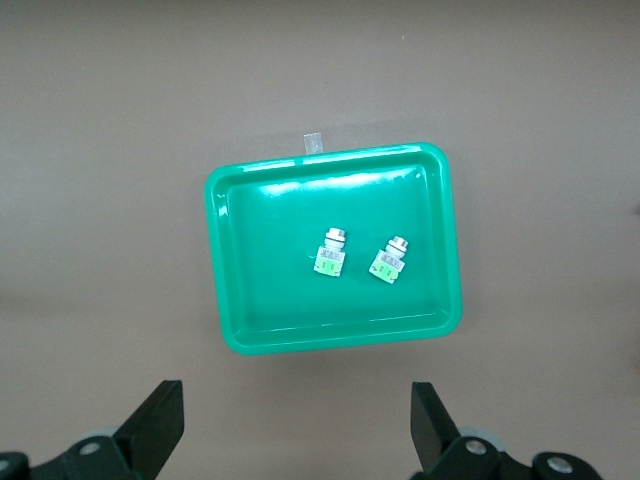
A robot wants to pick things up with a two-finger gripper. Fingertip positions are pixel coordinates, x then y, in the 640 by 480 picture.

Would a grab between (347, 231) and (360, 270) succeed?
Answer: No

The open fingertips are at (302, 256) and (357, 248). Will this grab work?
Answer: Yes

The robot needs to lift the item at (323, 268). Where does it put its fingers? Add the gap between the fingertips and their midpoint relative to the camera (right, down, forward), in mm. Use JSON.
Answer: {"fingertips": [[312, 244], [351, 256]], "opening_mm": 57, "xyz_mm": [13, 8, 545]}

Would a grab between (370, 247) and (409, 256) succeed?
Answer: Yes

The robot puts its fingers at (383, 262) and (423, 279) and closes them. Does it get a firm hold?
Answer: No

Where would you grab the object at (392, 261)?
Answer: [[371, 246], [407, 267]]

